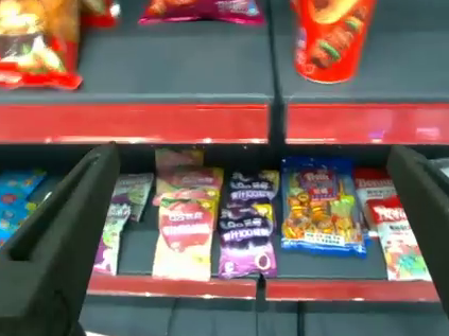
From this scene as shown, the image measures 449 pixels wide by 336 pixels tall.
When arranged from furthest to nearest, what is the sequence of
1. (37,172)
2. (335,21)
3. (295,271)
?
1. (37,172)
2. (295,271)
3. (335,21)

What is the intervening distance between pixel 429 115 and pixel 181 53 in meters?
0.276

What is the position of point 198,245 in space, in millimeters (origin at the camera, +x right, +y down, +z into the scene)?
(-49, 152, 673)

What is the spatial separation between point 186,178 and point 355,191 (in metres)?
0.369

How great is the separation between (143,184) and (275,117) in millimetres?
508

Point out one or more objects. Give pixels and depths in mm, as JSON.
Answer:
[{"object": "red can", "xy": [331, 27], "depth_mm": 321}]

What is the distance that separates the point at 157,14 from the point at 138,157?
16.34 inches

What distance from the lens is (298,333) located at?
0.953 meters

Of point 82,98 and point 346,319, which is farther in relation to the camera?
point 346,319

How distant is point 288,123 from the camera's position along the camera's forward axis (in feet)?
1.138

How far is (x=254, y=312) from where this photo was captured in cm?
98.5

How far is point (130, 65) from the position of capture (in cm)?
39.9

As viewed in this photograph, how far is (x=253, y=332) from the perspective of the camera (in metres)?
0.957

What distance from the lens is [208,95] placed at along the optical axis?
346mm

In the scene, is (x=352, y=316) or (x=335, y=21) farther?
(x=352, y=316)

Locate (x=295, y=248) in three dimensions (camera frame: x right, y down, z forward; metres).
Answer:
(0.137, 0.156, 0.662)

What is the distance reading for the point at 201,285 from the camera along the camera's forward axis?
0.654 metres

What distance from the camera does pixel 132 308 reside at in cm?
99.6
